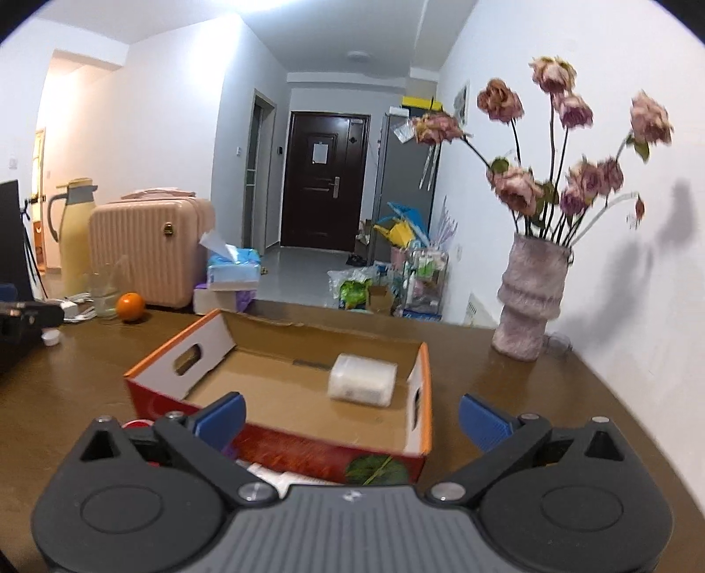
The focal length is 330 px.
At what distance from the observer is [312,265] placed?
4.109 metres

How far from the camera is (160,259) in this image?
585 millimetres

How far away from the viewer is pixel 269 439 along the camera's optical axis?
0.278 meters

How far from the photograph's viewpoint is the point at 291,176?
4510mm

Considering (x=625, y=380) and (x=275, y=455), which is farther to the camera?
(x=625, y=380)

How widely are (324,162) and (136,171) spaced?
275.2 centimetres

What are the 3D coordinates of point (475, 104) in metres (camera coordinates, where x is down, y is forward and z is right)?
(-1.323, 1.608, 0.752)

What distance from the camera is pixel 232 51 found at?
2095 millimetres

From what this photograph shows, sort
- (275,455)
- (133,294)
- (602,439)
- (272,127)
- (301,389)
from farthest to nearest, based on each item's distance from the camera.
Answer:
(272,127) > (133,294) > (301,389) > (275,455) > (602,439)

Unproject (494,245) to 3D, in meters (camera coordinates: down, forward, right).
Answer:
(-0.329, 1.354, 0.632)

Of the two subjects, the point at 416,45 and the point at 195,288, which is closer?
the point at 195,288

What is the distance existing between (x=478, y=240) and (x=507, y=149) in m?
0.527

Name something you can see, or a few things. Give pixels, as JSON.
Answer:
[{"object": "white cap", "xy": [52, 338]}]

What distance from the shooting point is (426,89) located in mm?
2973

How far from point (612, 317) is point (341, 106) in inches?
186.99

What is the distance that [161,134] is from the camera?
230.0 cm

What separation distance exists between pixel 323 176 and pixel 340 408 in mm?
4659

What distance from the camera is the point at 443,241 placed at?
2314 millimetres
